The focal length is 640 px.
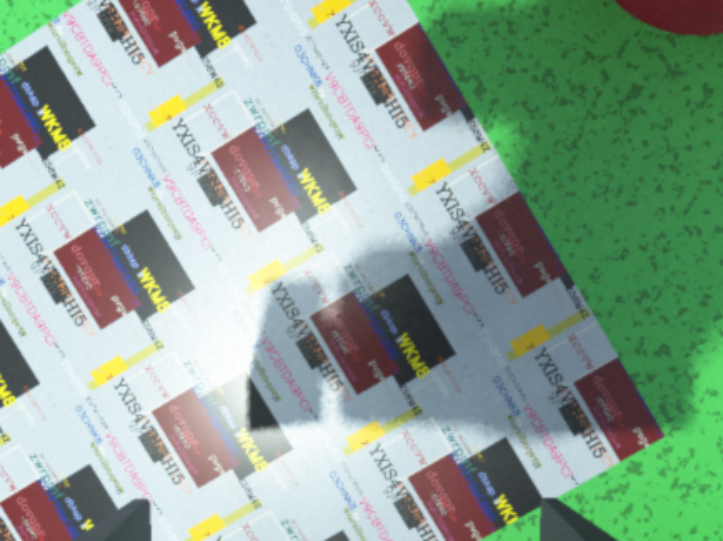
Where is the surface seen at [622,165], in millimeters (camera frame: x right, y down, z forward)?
(79, -32, 199)

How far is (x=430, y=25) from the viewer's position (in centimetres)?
19.9

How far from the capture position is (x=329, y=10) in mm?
199

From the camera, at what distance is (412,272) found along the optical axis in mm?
201

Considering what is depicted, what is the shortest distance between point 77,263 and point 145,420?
55 millimetres

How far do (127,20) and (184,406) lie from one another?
0.402ft

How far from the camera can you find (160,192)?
0.20 meters

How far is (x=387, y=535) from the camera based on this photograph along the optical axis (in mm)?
203

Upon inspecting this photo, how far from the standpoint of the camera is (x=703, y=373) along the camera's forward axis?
200mm

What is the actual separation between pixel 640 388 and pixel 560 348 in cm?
2.8

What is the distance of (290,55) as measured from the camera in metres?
0.20

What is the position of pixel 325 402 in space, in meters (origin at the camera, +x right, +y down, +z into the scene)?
(-0.011, 0.042, 0.203)

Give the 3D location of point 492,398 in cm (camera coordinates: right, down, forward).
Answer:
(4.1, 4.0, 20.1)

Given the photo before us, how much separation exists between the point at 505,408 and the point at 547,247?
0.05 metres

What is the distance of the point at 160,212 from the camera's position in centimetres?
20.2

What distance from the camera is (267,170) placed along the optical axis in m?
0.20
